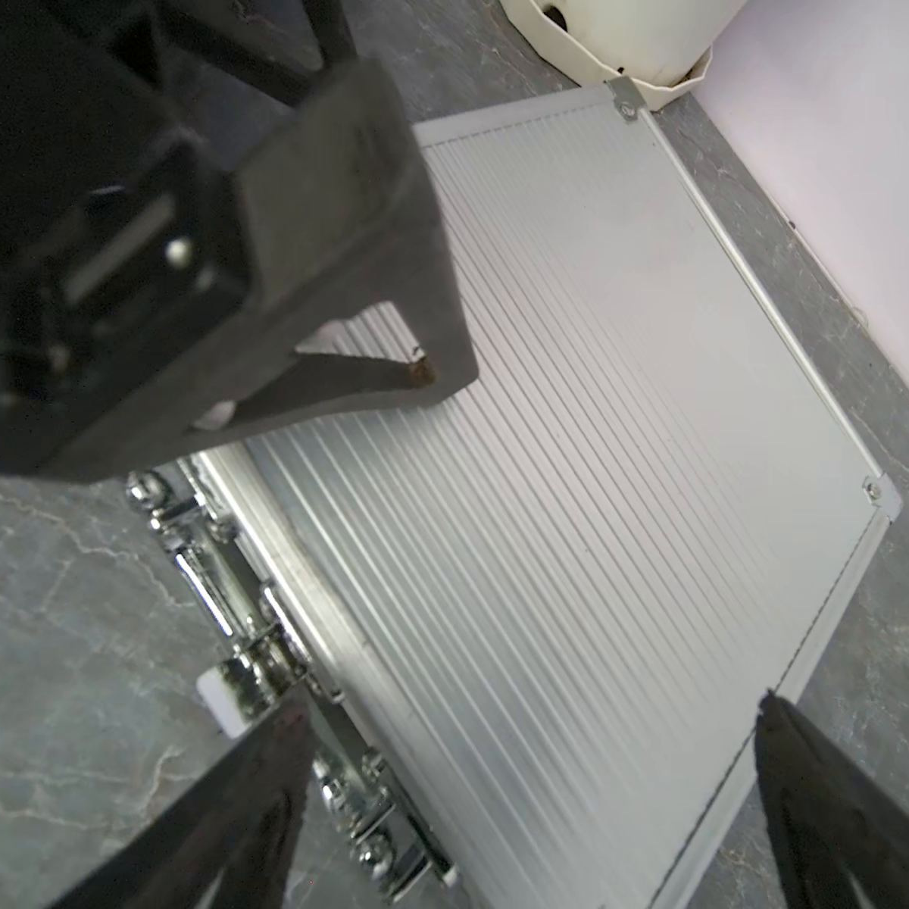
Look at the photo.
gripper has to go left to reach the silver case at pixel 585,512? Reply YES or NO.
NO.
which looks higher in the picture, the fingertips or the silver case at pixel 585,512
The silver case at pixel 585,512.
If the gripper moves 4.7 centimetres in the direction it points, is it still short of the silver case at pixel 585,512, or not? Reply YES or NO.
YES.
